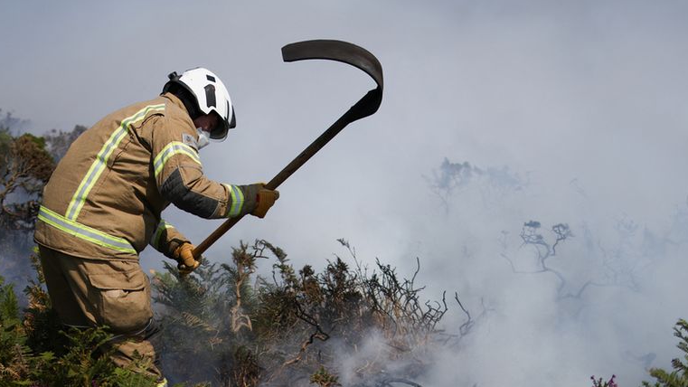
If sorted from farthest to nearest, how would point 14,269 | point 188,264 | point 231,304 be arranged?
point 14,269 > point 231,304 > point 188,264

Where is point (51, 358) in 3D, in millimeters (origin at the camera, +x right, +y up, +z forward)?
(-1718, -968, 4214)

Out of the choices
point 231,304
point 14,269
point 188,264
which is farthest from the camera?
point 14,269

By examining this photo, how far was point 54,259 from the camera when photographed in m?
4.38

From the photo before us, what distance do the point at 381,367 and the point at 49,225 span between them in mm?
2649

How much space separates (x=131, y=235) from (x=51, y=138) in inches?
276

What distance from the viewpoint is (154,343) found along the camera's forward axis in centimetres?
550

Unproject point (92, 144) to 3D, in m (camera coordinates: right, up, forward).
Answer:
(-1.49, 0.29, 4.25)

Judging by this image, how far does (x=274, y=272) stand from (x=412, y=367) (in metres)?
1.33

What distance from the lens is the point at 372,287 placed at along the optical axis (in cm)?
593

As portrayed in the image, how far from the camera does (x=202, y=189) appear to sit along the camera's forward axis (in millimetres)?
4129

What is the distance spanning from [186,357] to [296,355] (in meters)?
0.83

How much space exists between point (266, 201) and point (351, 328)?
1.70 m

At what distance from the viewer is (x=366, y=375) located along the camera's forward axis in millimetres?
5379

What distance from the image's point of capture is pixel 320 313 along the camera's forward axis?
5844mm

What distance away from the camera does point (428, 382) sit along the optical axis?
5522 millimetres

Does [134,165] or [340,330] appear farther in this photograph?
[340,330]

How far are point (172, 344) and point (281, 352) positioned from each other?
2.75 ft

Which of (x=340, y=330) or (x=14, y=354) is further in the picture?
(x=340, y=330)

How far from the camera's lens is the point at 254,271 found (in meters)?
5.75

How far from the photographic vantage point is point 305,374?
5377mm

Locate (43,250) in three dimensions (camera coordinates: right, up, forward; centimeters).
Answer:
(-183, -35, 438)

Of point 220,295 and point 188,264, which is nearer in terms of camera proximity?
point 188,264
